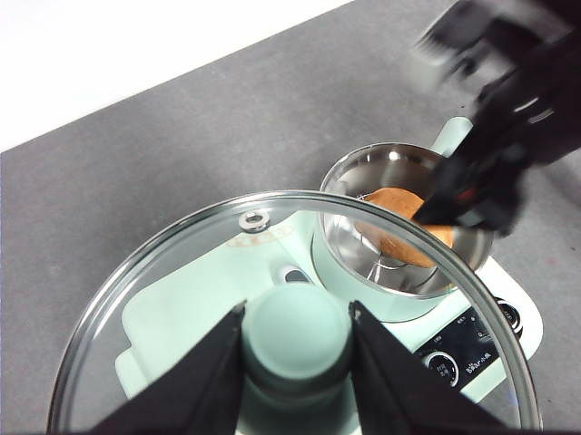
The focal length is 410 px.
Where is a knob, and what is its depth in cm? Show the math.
Pixel: (438, 362)
Edge pixels: (429, 354), (458, 376)
Size in the image = sqrt((458 - 429)**2 + (376 - 354)**2) = 36 px
True size ~ 3.3 cm
Distance from the camera = focal length * true size / size in the image = 410 * 3.3 / 36 = 37.6 cm
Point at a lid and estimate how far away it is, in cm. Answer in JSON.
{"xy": [291, 364], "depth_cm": 10.2}
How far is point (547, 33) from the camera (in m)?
0.23
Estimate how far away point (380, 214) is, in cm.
17.5
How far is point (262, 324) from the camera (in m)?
0.11
